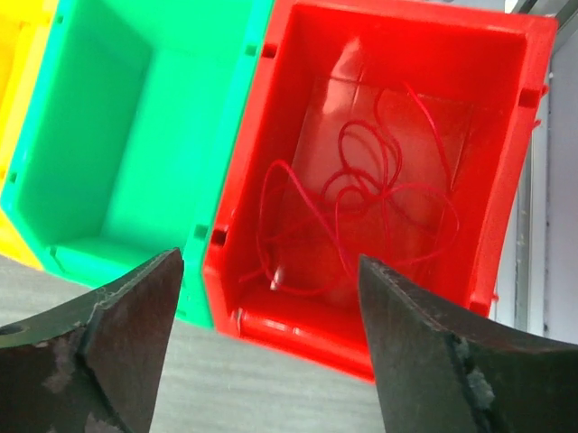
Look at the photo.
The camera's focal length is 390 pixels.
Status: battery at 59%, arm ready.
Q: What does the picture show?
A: Two dark gripper fingers are above a red bin with a tangled red cord inside, beside a green bin and part of a yellow one.
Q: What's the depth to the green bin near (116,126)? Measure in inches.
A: Somewhere near 10.2 inches.
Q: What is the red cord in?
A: The red bin.
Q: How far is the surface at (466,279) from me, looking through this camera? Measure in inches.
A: Looks like 6.5 inches.
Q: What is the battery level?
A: 59%
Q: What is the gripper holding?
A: The gripper does not appear to be holding anything.
